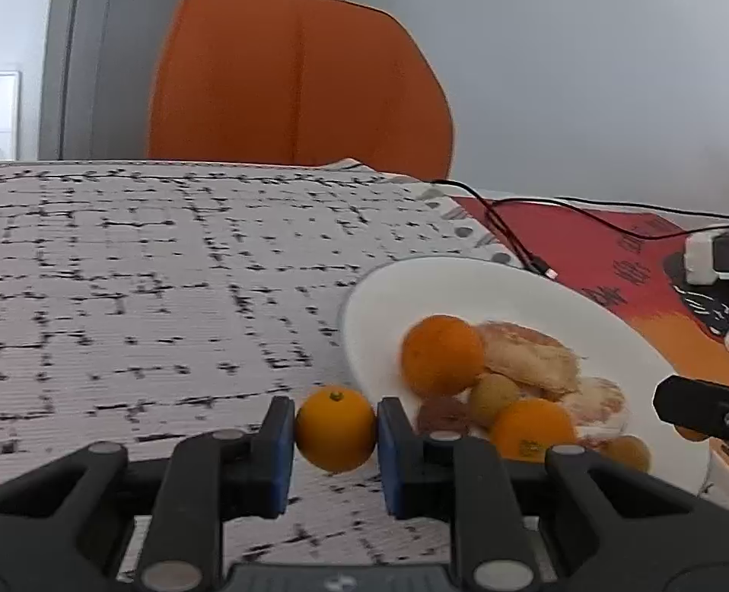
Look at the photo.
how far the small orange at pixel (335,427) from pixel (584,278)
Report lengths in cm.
About 42.3 cm, straight-line.
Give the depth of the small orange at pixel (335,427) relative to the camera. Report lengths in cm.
13.1 cm or so.
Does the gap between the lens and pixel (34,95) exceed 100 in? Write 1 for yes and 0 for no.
0
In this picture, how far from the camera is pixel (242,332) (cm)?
29.1 cm.
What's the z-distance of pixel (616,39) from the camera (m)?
0.858 m, roughly.
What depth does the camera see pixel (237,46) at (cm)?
It's 65.8 cm away.
